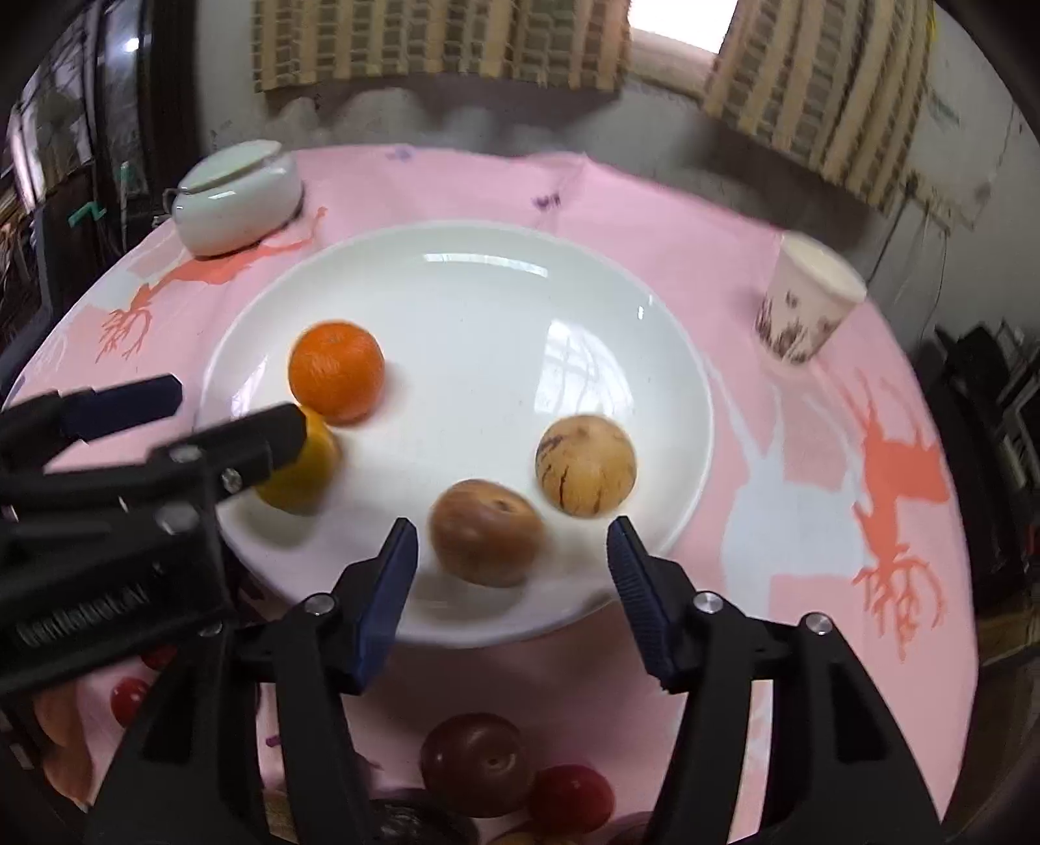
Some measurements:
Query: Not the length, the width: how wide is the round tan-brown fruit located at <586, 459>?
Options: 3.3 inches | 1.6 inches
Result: 1.6 inches
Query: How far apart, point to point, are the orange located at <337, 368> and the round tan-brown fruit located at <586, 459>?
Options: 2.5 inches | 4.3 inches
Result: 4.3 inches
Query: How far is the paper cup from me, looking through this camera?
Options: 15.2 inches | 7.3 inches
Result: 7.3 inches
